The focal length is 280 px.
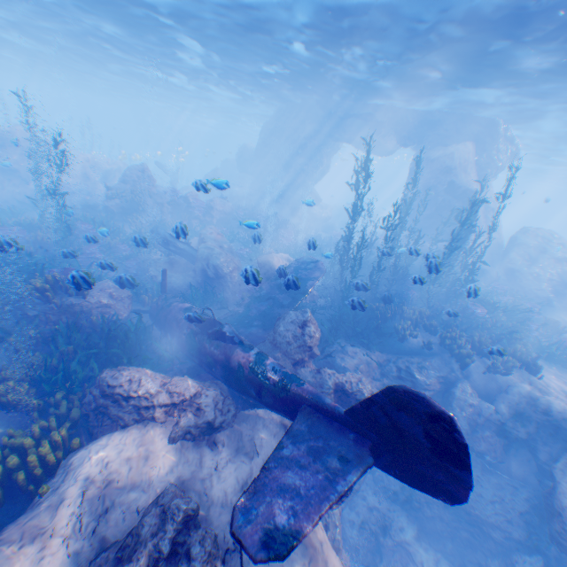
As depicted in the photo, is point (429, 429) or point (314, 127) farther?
point (314, 127)

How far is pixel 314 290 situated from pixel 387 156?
5463cm

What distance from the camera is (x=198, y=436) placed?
6309mm

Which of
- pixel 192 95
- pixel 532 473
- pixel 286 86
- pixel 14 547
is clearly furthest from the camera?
pixel 192 95

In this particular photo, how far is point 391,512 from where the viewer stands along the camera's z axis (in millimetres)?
11406

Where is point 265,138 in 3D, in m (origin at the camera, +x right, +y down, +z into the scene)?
(-2.12, -16.92, 33.12)

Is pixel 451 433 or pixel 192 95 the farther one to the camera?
pixel 192 95

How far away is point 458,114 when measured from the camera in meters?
22.2

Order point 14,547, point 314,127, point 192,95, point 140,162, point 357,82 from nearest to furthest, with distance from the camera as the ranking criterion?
point 14,547 → point 357,82 → point 314,127 → point 192,95 → point 140,162

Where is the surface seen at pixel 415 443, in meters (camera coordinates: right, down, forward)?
(2.05, 2.49, 4.41)

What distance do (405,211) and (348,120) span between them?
15.9m

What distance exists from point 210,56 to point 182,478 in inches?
991

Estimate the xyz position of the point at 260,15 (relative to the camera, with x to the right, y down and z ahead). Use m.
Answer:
(-1.11, -12.72, 13.45)

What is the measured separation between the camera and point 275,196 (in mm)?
33031

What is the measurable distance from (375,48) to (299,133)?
16665 millimetres

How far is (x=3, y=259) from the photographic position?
37.3 feet

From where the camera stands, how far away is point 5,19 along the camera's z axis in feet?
69.3

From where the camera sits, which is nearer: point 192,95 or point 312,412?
point 312,412

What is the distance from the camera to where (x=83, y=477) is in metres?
4.93

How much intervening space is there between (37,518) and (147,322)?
23.0 feet

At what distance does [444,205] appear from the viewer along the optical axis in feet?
69.9

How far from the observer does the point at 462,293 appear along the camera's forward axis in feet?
50.4

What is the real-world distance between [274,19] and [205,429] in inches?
691
